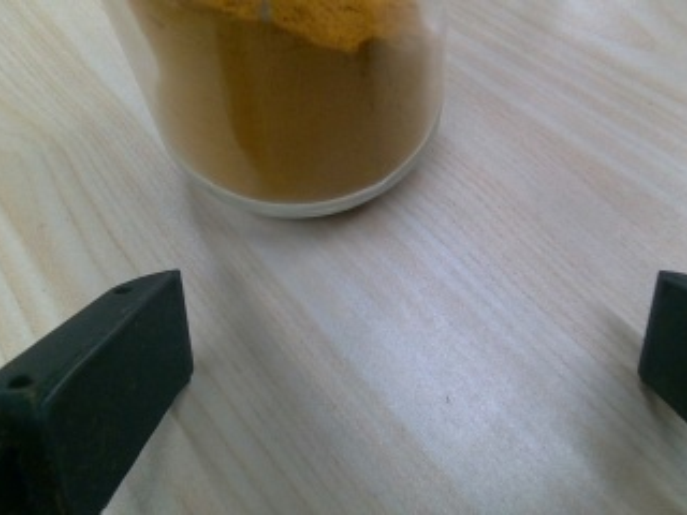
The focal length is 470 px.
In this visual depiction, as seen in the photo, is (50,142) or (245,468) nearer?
(245,468)

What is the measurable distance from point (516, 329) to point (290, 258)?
0.07 m

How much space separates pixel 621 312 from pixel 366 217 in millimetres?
83

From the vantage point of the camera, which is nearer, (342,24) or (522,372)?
(342,24)

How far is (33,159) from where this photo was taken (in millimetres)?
167

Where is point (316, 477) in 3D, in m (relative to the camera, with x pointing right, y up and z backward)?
(-0.007, -0.055, -0.117)

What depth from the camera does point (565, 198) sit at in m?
0.15

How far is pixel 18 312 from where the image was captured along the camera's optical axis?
0.461 feet

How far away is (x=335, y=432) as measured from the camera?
0.12 metres

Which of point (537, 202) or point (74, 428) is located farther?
point (537, 202)

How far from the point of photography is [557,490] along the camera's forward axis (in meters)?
0.11

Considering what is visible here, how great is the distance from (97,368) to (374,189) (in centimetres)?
9.5

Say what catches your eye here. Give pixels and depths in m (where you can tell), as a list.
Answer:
- pale wooden table [518,280]: 0.140 m
- clear jar [288,106]

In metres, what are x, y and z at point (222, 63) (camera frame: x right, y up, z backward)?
(-0.026, 0.041, -0.101)

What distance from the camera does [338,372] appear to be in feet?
0.42

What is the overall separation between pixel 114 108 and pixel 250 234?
7.8 centimetres

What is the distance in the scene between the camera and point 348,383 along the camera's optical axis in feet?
0.42

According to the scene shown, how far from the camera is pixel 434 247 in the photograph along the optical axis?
0.15 metres
